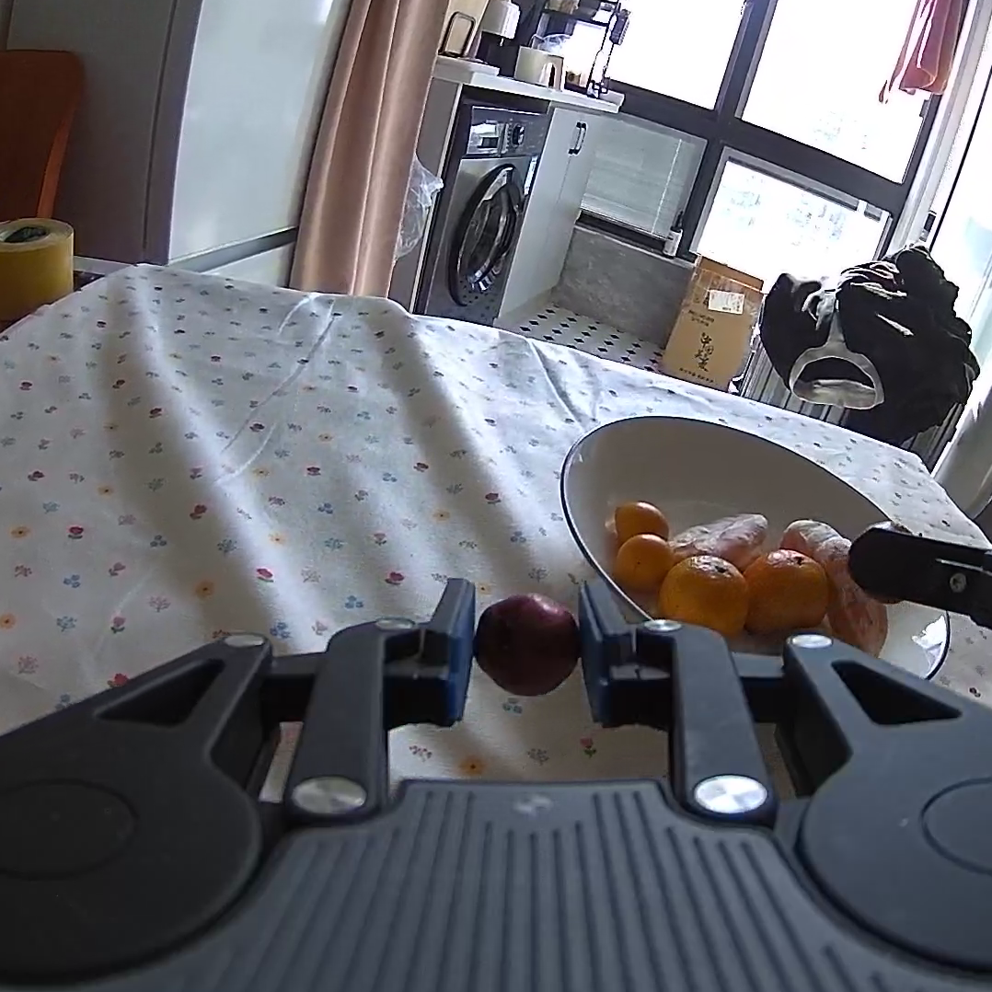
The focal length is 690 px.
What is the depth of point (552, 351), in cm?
51.8
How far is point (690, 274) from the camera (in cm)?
263.7
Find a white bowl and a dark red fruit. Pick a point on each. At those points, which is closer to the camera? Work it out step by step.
White bowl: at (721, 453), depth ≈ 38.4 cm
Dark red fruit: at (527, 644), depth ≈ 12.4 cm
Compare the depths: 12.4 < 38.4
Closer to the camera: dark red fruit
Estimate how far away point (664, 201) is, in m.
2.75
